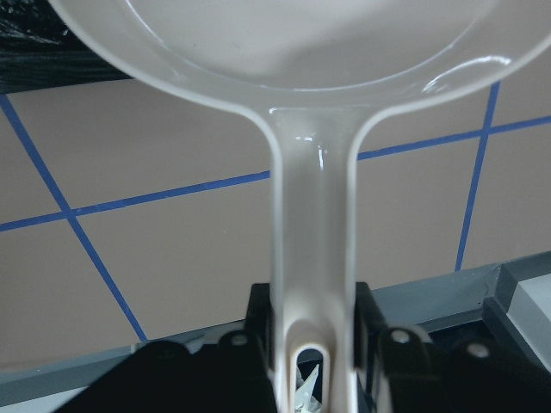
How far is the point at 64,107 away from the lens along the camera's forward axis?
1.186 ft

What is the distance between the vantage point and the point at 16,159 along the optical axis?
0.38 meters

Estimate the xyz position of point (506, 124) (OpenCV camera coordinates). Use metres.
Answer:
(0.262, -0.094, 0.458)

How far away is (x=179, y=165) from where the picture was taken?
0.41 meters

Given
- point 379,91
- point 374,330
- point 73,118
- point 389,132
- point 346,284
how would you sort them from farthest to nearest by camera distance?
point 389,132, point 73,118, point 379,91, point 346,284, point 374,330

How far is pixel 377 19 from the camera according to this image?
0.592ft

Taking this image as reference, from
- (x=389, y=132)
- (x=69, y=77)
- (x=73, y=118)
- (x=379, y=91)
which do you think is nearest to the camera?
(x=379, y=91)

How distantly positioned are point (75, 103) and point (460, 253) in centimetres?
51.5

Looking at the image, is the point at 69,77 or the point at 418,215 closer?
the point at 69,77

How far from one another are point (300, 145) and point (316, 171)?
0.01 metres

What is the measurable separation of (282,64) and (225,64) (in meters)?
0.03

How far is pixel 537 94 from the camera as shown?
1.456 ft

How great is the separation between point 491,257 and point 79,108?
0.56 m

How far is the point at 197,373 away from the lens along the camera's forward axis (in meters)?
0.09

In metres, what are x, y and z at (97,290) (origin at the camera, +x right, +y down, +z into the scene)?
(-0.222, 0.104, 0.486)

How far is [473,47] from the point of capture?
17.1 centimetres

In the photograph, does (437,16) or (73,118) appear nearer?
(437,16)

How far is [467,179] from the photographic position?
0.49 metres

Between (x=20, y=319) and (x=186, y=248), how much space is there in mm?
230

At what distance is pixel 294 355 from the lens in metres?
0.14

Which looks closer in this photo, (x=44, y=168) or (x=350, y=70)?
(x=350, y=70)

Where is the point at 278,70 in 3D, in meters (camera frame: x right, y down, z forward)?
(0.000, -0.062, 0.183)

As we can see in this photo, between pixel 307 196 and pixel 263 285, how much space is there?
0.04m
